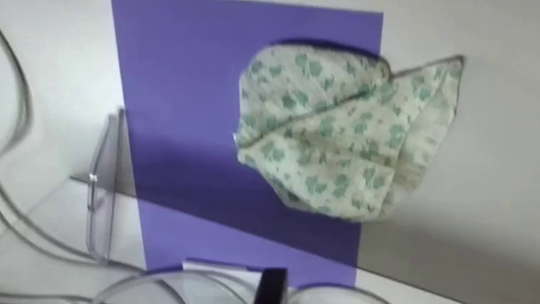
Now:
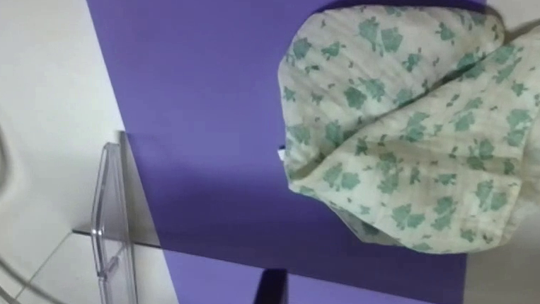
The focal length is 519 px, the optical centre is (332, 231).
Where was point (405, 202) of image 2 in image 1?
[314, 174]
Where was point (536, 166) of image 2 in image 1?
[408, 164]
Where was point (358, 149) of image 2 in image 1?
[285, 134]
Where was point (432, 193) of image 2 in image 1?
[333, 170]
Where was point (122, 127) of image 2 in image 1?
[122, 105]
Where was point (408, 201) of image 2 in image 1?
[316, 173]
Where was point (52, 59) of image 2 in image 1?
[80, 49]
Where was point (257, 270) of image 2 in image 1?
[208, 223]
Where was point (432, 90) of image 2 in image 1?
[339, 104]
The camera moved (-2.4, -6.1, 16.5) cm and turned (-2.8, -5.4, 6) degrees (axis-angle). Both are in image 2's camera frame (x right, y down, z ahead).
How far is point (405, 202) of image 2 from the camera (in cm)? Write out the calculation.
In image 1: (314, 174)
Lens distortion: small
With the camera's turn undone = (314, 174) rotated by (2.8, 5.4, -6) degrees = (356, 148)
Shift in y = 148 - 202 = -54 px
Pixels from centre = 148 - 231 = -83 px
Depth = (focal length * move down - pixels from centre * move ahead) / shift = (519 * (-6.1) - (-83) * 16.5) / (-54) = (-3165.9 - (-1369.5)) / (-54) = -1796.4 / (-54) = 33.3 cm
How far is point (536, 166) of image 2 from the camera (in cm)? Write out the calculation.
In image 1: (408, 164)
Lens distortion: small
With the camera's turn undone = (408, 164) rotated by (2.8, 5.4, -6) degrees = (451, 126)
Shift in x = 451 - 536 = -85 px
Pixels from centre = 451 - 332 = 119 px
Depth = (focal length * move right - pixels from centre * move ahead) / shift = (519 * (-2.4) - 119 * 16.5) / (-85) = (-1245.6 - 1963.5) / (-85) = -3209.1 / (-85) = 37.8 cm
